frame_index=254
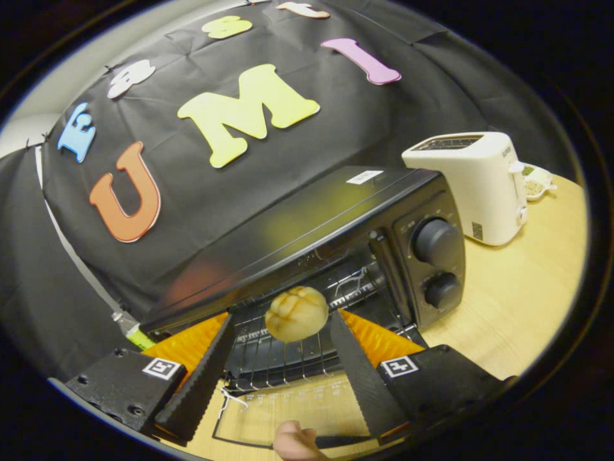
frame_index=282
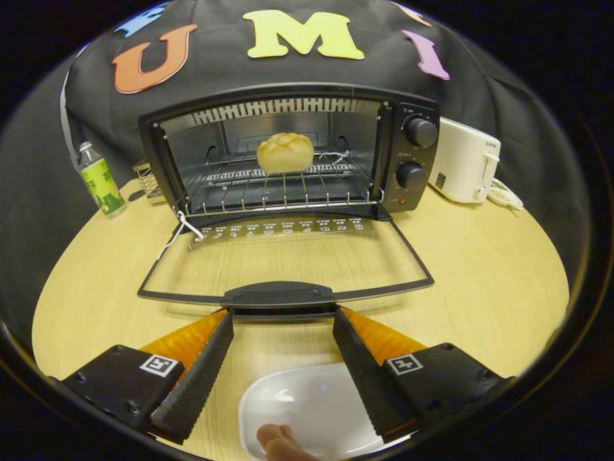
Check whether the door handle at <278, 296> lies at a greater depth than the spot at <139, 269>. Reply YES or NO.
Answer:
NO
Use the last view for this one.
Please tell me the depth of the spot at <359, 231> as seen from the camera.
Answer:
approximately 265 millimeters
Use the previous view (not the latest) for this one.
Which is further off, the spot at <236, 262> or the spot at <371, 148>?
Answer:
the spot at <371, 148>
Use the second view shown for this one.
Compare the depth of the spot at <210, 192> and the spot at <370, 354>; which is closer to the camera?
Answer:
the spot at <370, 354>
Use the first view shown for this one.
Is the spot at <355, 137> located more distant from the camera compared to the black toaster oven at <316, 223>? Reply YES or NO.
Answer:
YES
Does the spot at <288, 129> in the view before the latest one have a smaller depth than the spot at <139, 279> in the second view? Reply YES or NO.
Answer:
NO
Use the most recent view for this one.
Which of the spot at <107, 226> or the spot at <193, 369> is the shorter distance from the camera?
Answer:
the spot at <193, 369>
